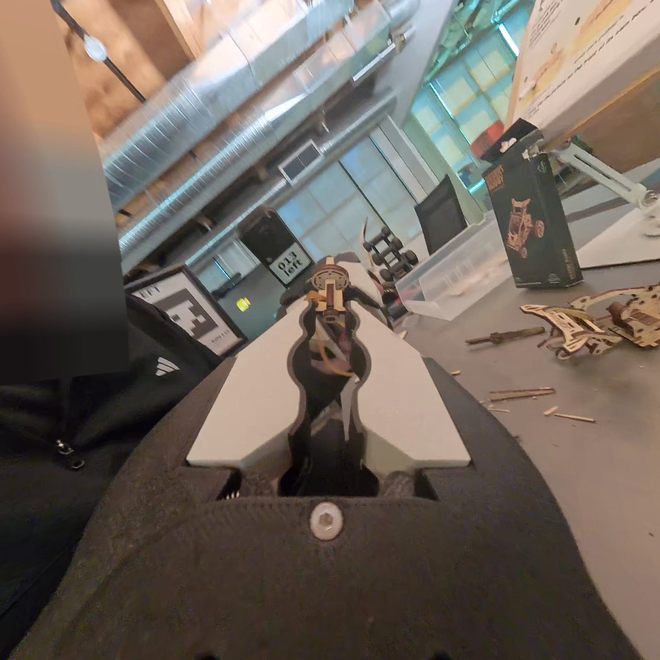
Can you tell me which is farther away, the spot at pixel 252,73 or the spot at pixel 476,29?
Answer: the spot at pixel 476,29
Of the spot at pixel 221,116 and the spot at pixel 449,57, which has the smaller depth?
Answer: the spot at pixel 221,116
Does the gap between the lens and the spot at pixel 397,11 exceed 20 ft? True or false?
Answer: false
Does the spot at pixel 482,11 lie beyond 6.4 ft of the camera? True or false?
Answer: true
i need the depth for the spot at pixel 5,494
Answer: 0.6 ft
